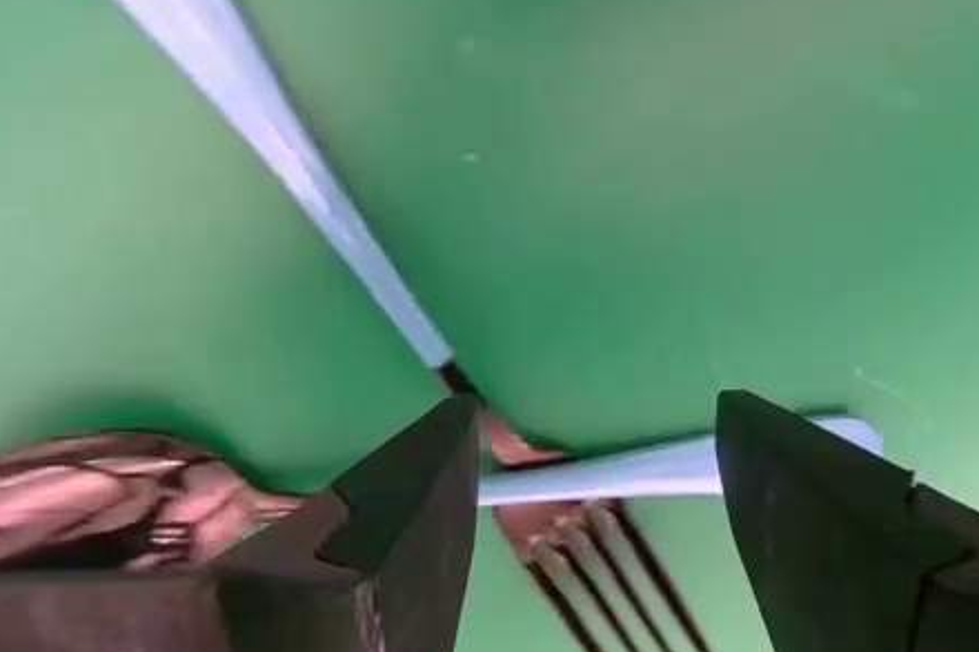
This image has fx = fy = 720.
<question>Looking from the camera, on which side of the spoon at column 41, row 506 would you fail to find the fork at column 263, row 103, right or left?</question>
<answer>left</answer>
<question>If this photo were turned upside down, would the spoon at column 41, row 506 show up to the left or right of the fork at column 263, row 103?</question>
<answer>right</answer>
